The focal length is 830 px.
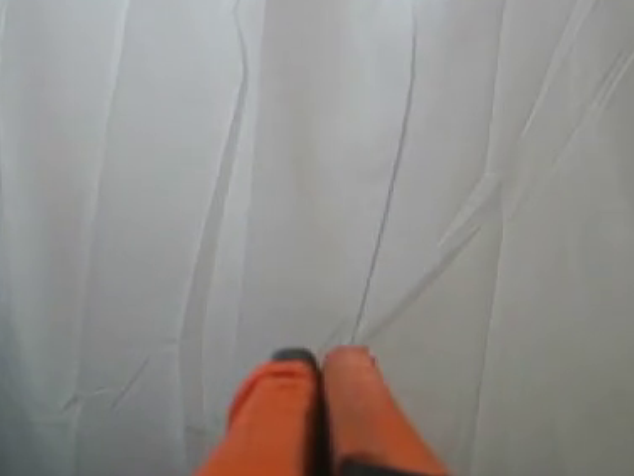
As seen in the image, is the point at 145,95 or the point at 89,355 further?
the point at 89,355

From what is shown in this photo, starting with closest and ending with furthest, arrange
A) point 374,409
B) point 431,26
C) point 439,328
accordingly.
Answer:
point 374,409
point 431,26
point 439,328

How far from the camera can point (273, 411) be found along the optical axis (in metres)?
0.096

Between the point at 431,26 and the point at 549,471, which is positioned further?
the point at 549,471

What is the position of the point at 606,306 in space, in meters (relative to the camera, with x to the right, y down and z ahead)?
(0.254, 0.060, 0.737)

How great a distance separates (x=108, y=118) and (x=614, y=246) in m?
0.455

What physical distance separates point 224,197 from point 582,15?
0.340 meters

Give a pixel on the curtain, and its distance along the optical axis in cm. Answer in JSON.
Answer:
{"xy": [535, 73], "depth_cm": 69.2}

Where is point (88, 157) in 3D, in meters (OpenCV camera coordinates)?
(-0.203, -0.072, 0.733)

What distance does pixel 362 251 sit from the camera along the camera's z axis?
73.5 centimetres

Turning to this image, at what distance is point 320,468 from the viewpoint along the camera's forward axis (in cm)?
10.2

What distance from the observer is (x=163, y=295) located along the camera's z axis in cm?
75.8

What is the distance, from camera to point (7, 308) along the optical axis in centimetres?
77.6

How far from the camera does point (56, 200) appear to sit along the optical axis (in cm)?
74.5

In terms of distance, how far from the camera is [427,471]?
8.5 centimetres

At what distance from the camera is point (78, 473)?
80.9 centimetres

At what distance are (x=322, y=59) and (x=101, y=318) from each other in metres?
0.312

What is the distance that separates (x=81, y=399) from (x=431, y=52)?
0.453 metres
